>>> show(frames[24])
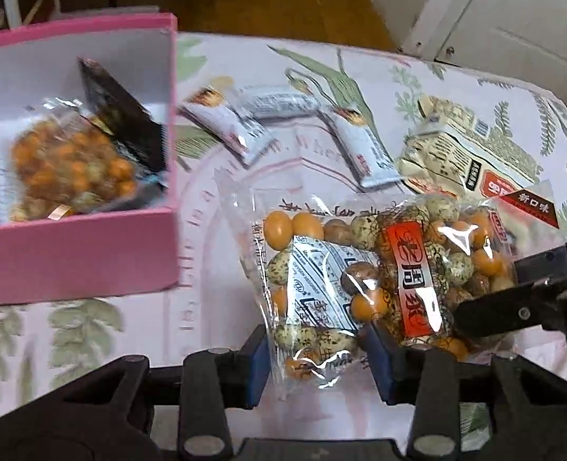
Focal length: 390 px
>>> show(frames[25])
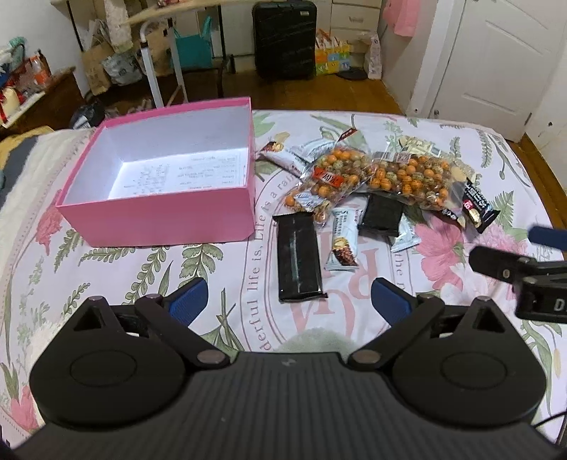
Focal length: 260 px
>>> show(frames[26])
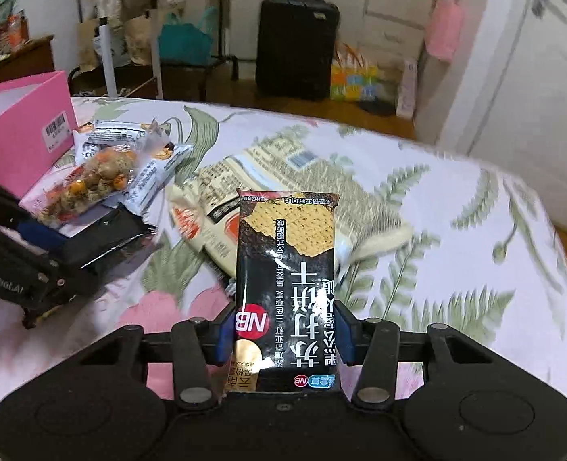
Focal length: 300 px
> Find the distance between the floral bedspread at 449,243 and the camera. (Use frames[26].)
About 266 millimetres
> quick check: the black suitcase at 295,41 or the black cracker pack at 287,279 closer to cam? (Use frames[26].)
The black cracker pack
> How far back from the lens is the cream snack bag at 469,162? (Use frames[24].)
About 368 millimetres
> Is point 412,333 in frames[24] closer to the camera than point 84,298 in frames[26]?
Yes
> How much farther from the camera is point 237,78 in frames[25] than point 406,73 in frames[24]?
1036 millimetres
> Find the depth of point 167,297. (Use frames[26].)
About 205 millimetres
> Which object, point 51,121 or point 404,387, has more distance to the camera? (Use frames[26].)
Point 51,121
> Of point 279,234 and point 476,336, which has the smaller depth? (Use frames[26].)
Point 279,234
